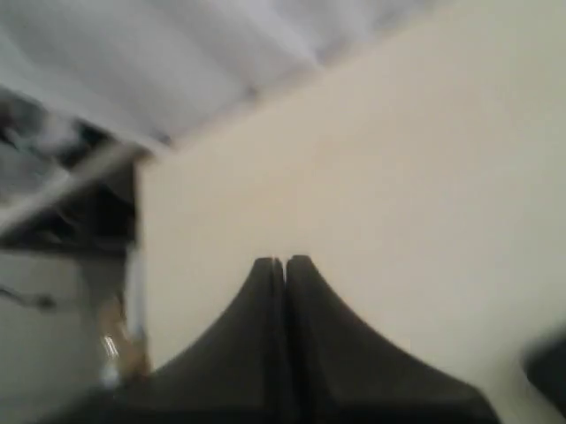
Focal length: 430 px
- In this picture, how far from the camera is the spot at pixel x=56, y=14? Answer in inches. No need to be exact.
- Around 14 in
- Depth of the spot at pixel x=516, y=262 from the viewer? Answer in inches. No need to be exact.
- Around 12 in
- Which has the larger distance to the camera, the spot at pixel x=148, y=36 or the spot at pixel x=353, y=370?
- The spot at pixel x=148, y=36
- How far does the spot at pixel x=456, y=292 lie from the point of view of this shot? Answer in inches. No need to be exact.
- Around 12 in
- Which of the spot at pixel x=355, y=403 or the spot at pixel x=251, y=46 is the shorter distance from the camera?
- The spot at pixel x=355, y=403
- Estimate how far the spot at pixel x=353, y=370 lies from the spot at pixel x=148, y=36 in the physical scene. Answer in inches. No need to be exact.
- Around 16 in
